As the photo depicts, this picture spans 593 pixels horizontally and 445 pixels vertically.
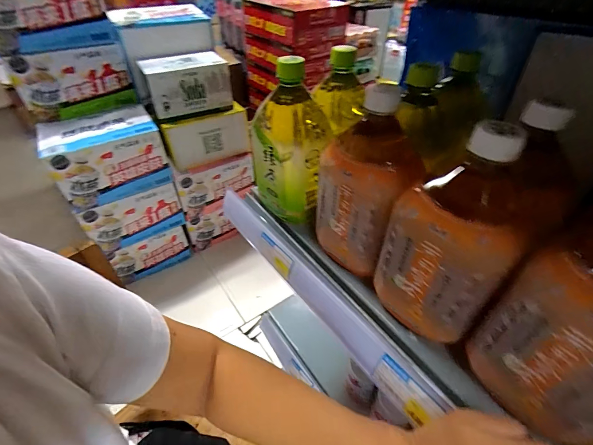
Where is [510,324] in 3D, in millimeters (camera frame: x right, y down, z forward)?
(153, 73, 222)

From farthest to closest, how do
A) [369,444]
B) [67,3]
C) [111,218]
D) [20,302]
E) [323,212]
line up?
[111,218]
[67,3]
[323,212]
[369,444]
[20,302]

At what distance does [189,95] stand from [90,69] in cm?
33.2

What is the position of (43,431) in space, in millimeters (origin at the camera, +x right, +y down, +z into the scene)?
(-150, 124, 184)

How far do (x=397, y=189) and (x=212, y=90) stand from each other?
44.15 inches

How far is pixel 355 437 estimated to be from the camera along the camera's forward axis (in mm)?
264

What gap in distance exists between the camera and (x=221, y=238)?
1.595 meters

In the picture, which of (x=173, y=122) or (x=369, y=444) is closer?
(x=369, y=444)

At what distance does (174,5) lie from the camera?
4.097ft

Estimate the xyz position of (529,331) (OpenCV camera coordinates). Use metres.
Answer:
(0.159, 0.074, 0.211)

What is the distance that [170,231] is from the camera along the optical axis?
138.9cm

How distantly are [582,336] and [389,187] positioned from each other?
0.158m

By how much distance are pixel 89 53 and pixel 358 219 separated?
3.904 feet

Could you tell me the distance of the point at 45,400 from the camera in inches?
7.27

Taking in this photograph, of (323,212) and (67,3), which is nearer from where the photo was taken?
(323,212)

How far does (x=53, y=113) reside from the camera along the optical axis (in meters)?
1.079

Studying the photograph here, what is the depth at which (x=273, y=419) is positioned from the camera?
280 mm

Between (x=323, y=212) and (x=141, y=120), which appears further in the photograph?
(x=141, y=120)

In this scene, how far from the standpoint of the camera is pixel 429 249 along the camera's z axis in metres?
0.244

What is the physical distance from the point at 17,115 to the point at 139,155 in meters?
1.792

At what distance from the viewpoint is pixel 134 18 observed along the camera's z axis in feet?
3.864

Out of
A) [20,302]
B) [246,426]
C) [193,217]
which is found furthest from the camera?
[193,217]

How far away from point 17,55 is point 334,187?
118.3 centimetres
